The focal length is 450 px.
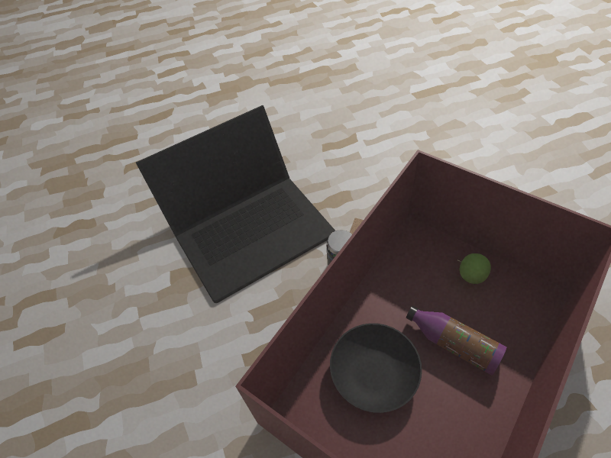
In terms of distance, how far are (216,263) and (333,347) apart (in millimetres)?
342

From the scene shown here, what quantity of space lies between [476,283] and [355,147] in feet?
1.711

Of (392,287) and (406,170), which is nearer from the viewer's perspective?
(406,170)

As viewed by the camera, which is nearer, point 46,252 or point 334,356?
point 334,356

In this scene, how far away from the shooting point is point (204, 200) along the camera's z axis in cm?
113.7

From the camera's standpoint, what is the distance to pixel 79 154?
1.361m

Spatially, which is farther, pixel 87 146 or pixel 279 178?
pixel 87 146

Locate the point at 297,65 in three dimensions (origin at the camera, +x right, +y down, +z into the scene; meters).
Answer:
(-0.027, -0.561, 1.557)

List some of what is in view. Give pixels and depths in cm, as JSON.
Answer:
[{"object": "laptop", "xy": [233, 203], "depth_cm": 117.5}, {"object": "bowl", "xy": [376, 368], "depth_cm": 90.6}, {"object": "bottle", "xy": [459, 339], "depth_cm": 87.3}]

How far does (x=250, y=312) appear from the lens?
1007 mm

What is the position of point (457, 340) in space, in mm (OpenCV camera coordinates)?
(293, 215, 874)

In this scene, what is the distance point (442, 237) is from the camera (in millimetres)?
1086

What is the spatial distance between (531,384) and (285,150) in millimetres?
840

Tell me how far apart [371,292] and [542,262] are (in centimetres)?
36.8

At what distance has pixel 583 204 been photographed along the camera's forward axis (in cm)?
111.9

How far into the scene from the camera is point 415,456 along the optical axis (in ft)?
2.656

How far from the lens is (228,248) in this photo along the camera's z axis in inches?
43.32

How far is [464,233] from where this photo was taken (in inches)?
41.51
